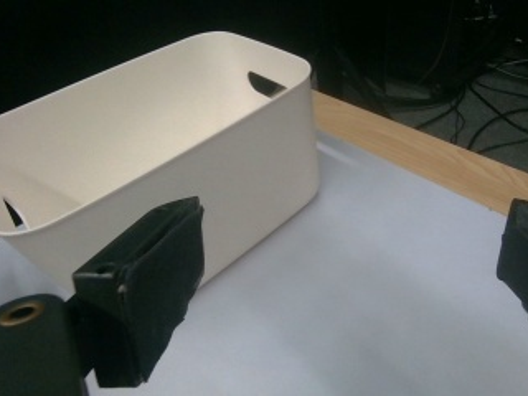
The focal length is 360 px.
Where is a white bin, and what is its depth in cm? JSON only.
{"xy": [162, 131], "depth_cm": 40.9}
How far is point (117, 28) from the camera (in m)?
0.939
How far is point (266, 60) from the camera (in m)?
0.357
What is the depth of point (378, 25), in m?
1.345
